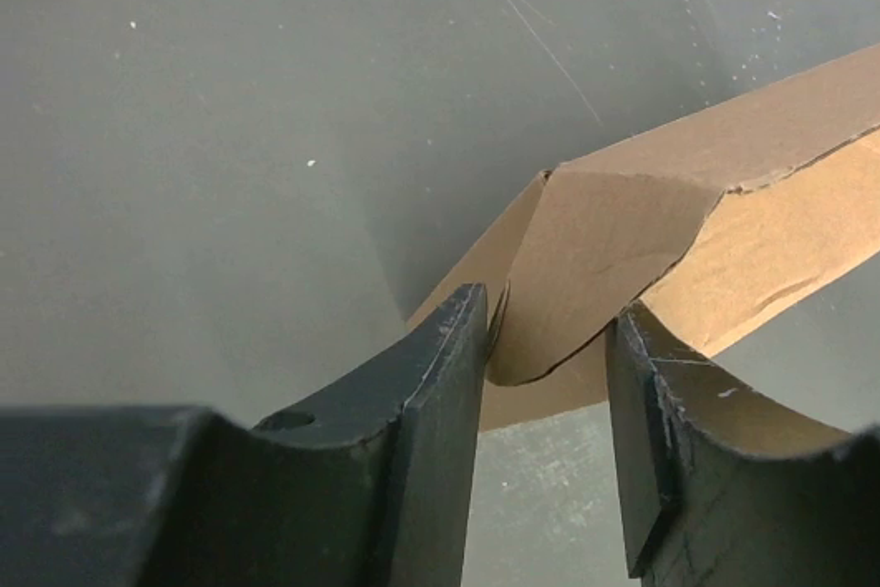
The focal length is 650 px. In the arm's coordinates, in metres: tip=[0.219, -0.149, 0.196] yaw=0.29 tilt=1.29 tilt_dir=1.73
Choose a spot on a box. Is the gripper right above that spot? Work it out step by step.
Box: at (690, 242)
Where the gripper would land: (542, 298)
Error right in the picture ≈ 0.014 m
Error up in the picture ≈ 0.003 m
Picture right, in the arm's axes = (cos(yaw), sin(yaw)) = (cos(0.29), sin(0.29)) = (0.958, 0.286)
Picture up, in the arm's axes = (-sin(yaw), cos(yaw)) = (-0.286, 0.958)
Move = error right × picture right + error up × picture up = 0.014 × (0.958, 0.286) + 0.003 × (-0.286, 0.958) = (0.013, 0.007) m
Target = tip + move = (0.219, -0.149) + (0.013, 0.007) = (0.232, -0.142) m
Distance to move = √(0.013² + 0.007²) = 0.015 m
Lined up (within 0.02 m)? 0.015 < 0.02, so yes
